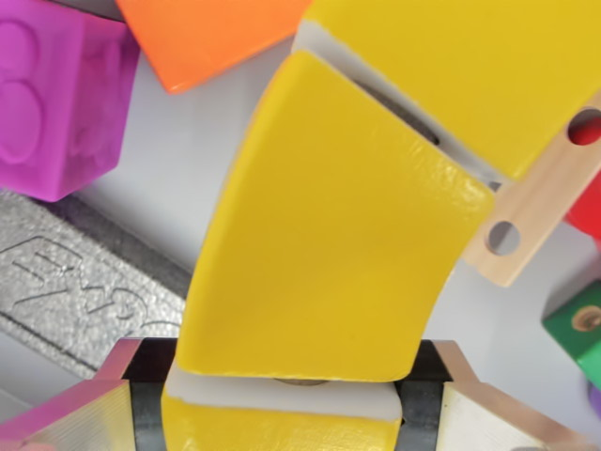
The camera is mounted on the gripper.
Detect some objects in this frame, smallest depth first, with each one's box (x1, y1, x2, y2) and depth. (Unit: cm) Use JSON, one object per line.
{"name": "purple rubber block", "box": [0, 0, 139, 201], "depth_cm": 13.3}
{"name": "orange block", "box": [117, 0, 311, 93], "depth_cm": 15.8}
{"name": "wooden strip with holes", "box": [463, 124, 601, 287], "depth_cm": 18.4}
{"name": "green wooden block", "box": [543, 281, 601, 389], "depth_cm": 20.2}

